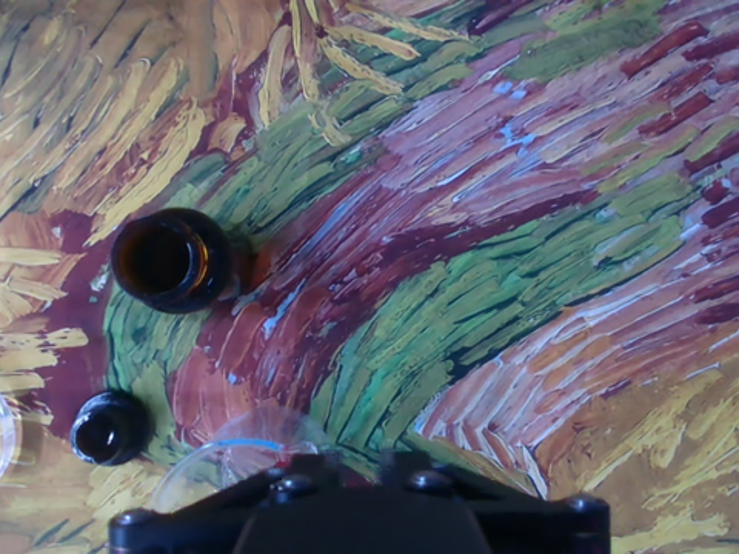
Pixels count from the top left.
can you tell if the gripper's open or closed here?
I can't tell for sure, since only the dark top of the gripper shows at the bottom edge.

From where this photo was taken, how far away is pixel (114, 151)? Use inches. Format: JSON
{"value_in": 16.8}

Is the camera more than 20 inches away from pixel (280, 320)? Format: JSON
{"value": false}

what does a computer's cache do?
It keeps frequently used data close at hand so it can be fetched faster.

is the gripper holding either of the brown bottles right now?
No, both brown bottles are standing clear of the gripper.

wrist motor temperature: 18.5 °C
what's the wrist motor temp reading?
The wrist motor temperature is 18.5 °C.

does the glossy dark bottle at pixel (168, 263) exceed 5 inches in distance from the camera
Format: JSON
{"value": true}

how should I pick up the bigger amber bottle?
Grip gently around the body, keep upright

